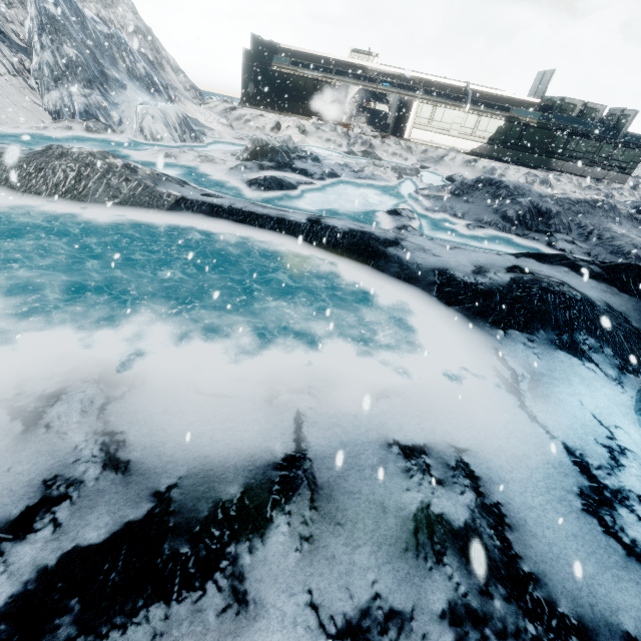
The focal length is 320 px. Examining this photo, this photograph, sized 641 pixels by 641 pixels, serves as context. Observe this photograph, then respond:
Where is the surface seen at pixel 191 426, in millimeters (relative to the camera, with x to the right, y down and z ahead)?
(-1482, 1217, 3691)

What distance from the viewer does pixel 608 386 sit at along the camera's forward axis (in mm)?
5453

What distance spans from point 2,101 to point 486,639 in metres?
21.2

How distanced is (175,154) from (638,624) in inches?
636

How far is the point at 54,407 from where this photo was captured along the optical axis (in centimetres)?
353

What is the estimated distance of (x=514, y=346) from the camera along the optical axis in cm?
603

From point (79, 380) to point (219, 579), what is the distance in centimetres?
295

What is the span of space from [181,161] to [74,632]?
1411 cm

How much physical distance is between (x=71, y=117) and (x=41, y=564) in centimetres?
1850

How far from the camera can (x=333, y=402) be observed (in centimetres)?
432

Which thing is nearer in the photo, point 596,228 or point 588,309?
point 588,309

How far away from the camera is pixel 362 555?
2.70 m

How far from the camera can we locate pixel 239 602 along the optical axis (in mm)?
2281

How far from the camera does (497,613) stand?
96.3 inches

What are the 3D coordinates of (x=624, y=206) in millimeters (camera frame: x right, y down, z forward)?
(15990, -5980, 16859)

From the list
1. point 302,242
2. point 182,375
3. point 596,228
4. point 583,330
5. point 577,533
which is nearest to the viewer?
point 577,533

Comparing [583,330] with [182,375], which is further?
[583,330]

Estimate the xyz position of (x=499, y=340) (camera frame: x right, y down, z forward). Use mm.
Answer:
(3432, 375, 6152)

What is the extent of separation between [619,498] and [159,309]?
22.6 ft

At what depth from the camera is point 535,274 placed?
7.68 m

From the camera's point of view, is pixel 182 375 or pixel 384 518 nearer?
pixel 384 518

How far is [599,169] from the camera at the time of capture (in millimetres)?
26000

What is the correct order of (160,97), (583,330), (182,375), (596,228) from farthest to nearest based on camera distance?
(160,97), (596,228), (583,330), (182,375)
